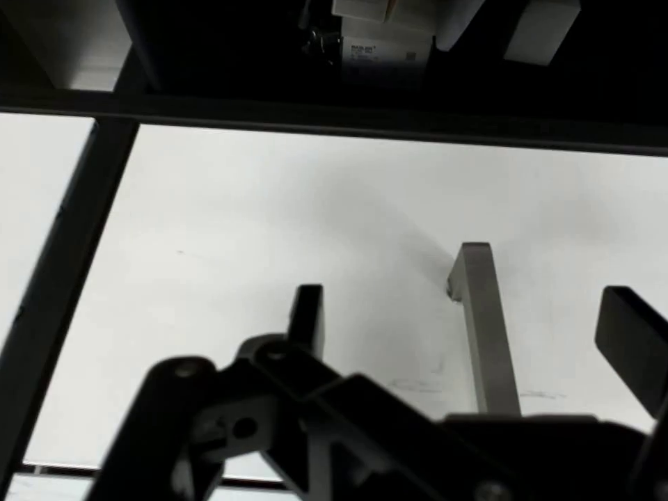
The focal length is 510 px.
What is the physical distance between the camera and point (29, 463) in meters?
0.195

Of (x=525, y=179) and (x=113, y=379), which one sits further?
(x=525, y=179)

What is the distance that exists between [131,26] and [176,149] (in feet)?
0.212

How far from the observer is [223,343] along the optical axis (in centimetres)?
21.4

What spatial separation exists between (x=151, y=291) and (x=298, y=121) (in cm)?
11.1

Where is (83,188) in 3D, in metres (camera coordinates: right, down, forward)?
(-0.119, -0.030, 0.252)

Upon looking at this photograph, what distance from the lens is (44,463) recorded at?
0.641ft

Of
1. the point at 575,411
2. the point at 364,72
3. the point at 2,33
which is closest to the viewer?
the point at 575,411

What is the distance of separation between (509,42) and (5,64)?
0.622 metres

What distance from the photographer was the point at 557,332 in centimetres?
21.1

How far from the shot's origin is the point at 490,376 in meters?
0.175

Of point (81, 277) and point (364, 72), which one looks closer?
point (81, 277)

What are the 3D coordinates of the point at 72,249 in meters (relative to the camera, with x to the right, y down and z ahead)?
(-0.116, 0.000, 0.236)

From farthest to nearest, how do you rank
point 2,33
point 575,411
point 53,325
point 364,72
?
point 2,33 > point 364,72 > point 53,325 > point 575,411

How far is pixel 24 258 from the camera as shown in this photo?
0.237m

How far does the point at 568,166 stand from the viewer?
0.824 feet

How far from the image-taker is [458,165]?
254 mm

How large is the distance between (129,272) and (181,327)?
3.7 centimetres

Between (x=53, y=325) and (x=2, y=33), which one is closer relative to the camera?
(x=53, y=325)

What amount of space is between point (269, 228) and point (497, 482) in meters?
0.184

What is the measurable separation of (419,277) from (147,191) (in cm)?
13.7

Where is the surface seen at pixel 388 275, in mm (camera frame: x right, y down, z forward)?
(25, 11, 227)

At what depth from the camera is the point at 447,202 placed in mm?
244
